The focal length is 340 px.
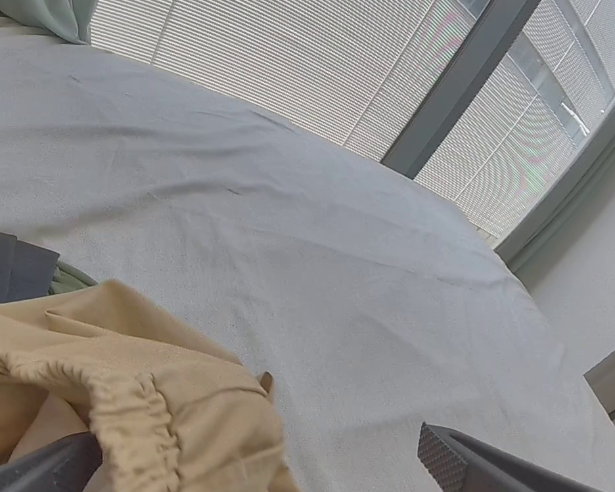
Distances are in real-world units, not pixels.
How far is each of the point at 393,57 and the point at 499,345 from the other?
107.2 cm

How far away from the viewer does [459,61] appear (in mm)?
1262

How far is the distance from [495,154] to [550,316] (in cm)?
96.7

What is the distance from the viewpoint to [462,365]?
516 millimetres

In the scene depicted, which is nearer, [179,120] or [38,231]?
[38,231]

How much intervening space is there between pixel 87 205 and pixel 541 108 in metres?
1.891

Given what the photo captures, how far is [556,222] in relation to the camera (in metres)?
1.724

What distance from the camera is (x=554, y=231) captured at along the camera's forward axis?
1.743 metres

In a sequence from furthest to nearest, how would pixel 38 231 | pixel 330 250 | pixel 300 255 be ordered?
pixel 330 250 → pixel 300 255 → pixel 38 231

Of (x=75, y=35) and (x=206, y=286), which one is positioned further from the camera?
(x=75, y=35)

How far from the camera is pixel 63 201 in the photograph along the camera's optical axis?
0.986ft

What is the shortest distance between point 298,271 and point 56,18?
2.914ft

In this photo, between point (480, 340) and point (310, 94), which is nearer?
point (480, 340)

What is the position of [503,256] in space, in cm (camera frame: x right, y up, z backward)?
(114.1, -5.0, -187.0)

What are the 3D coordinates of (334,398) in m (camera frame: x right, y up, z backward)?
(0.030, -0.152, -0.325)

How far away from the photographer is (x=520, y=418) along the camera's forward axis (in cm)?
49.8

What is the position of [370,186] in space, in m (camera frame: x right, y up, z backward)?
(0.182, 0.172, -0.982)

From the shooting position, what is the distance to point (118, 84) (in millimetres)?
621

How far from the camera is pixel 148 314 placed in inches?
7.68

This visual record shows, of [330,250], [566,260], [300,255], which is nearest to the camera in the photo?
[300,255]

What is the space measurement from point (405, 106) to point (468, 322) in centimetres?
103.3

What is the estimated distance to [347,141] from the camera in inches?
55.15

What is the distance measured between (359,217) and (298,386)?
1.594 ft
